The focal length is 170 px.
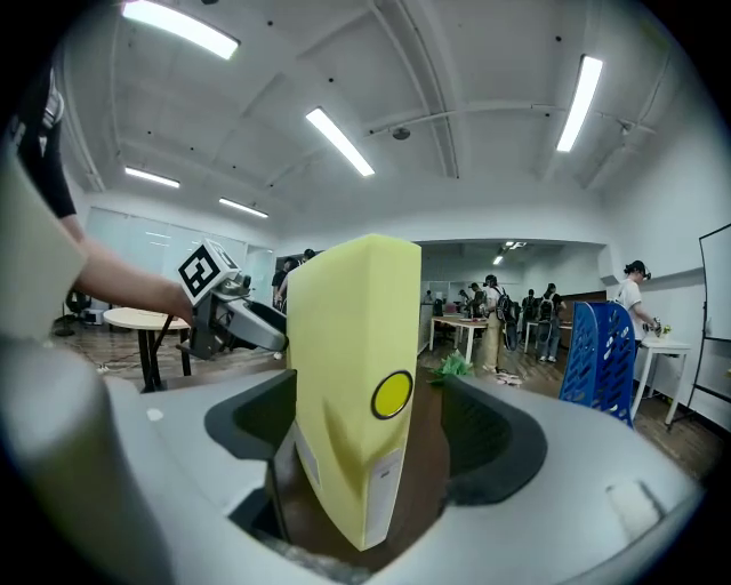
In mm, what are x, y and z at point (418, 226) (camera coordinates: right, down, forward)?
(929, -1168, 3021)

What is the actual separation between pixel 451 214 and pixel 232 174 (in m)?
4.831

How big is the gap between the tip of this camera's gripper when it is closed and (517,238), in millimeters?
3253

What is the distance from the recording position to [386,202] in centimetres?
336.1

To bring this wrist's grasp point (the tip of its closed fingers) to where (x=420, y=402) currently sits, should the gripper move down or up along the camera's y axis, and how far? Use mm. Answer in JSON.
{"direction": "down", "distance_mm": 271}

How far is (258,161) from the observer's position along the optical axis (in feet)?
9.150

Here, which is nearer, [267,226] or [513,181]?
[513,181]

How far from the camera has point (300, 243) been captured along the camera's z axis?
15.263ft

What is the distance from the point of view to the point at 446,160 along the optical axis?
236.4 cm

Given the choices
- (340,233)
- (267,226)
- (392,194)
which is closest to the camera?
(392,194)

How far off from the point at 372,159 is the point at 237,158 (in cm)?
283.6

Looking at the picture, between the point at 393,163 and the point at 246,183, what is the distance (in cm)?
345.7

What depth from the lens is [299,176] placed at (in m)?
3.248

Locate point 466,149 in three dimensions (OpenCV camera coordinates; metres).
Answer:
(1.476, -2.120, 1.951)

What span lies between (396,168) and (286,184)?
2.593 m

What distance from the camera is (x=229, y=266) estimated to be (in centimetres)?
19.4

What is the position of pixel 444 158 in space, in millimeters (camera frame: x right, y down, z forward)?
(1272, -2193, 2319)

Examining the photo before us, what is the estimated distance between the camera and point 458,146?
194.7cm

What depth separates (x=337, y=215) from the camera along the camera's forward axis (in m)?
4.004

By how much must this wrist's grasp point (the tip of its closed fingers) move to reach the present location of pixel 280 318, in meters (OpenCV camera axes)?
(-0.140, -0.005, 0.161)

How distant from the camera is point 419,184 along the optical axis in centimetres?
301.0

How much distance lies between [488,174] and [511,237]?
4.083 ft

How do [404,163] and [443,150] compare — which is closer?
[443,150]

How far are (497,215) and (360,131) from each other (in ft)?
8.458

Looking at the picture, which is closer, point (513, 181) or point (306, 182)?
point (513, 181)

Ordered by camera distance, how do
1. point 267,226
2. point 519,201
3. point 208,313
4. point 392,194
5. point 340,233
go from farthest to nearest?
point 267,226 → point 340,233 → point 392,194 → point 519,201 → point 208,313

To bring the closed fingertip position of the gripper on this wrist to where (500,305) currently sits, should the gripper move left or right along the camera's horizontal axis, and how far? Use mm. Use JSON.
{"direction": "right", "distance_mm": 2032}
